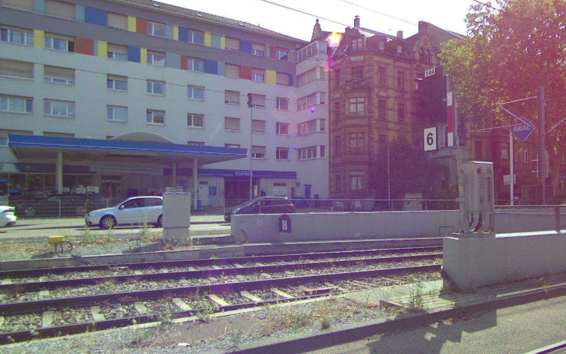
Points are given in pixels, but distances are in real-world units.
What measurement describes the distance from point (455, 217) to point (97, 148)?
24.2m

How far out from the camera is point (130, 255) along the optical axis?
10.4 metres

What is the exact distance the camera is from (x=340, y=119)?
1698 inches

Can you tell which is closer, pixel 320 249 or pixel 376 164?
pixel 320 249

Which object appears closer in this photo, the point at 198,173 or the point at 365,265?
the point at 365,265

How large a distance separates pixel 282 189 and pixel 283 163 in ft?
9.59

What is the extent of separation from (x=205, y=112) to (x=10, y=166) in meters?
18.1

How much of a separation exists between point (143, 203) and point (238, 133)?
1027 inches

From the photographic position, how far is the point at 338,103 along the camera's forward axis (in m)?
43.4

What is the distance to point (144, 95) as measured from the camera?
39414 millimetres

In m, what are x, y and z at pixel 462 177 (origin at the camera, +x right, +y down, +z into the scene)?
(2.65, 0.00, 6.05)

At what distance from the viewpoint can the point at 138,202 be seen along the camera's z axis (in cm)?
1908

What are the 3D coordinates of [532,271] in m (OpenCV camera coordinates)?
(4.19, 1.53, 6.86)

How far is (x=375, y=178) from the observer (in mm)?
36865

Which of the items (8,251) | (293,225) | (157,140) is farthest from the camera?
(157,140)

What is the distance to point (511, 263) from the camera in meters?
6.56

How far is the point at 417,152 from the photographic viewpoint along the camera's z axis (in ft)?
125

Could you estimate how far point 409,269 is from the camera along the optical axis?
992cm

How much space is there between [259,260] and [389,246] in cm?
520

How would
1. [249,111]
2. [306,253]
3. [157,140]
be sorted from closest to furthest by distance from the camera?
[306,253], [157,140], [249,111]

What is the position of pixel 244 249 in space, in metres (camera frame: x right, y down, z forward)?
(-1.14, 2.08, 11.99)

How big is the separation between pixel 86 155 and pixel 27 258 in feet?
93.2

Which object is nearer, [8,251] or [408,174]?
[8,251]
